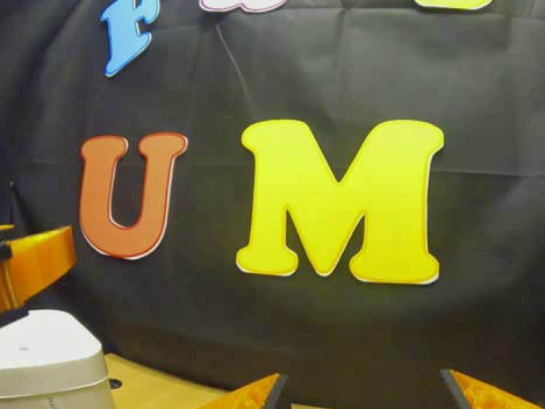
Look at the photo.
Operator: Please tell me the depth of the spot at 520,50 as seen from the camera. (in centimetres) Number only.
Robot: 53
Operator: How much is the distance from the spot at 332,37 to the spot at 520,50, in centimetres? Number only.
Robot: 36
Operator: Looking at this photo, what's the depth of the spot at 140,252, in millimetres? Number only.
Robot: 736
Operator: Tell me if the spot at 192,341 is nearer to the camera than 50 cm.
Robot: No
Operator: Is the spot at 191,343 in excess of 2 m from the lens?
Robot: No
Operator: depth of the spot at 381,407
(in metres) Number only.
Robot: 0.61
